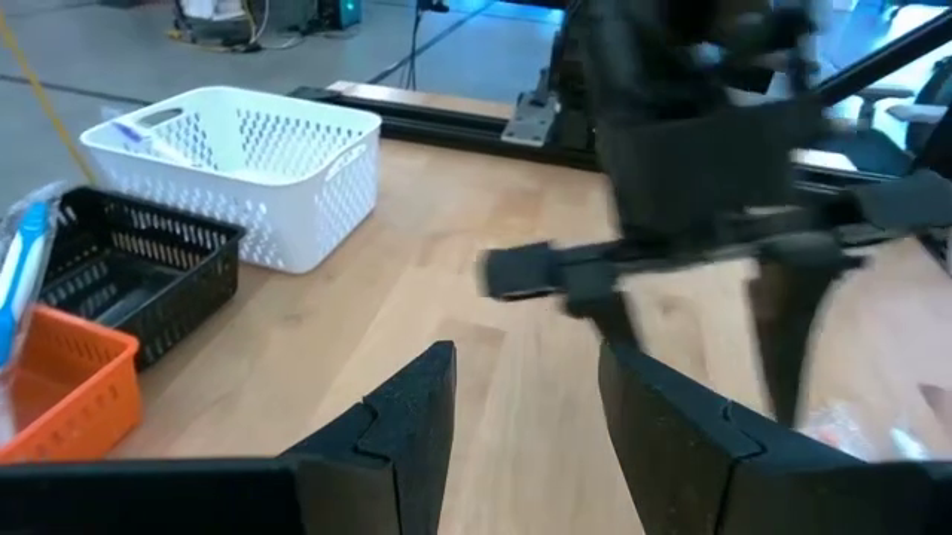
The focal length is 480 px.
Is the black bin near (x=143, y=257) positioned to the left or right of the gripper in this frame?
Left
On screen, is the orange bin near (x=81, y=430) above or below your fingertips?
Below
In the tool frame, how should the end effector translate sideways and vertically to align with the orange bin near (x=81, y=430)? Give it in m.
0.201 m to the left; 0.093 m down
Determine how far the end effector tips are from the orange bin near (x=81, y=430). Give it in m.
0.239 m
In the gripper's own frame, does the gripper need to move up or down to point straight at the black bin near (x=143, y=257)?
Down
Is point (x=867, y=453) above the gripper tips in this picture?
No
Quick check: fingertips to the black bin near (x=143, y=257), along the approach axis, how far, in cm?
25.9 cm
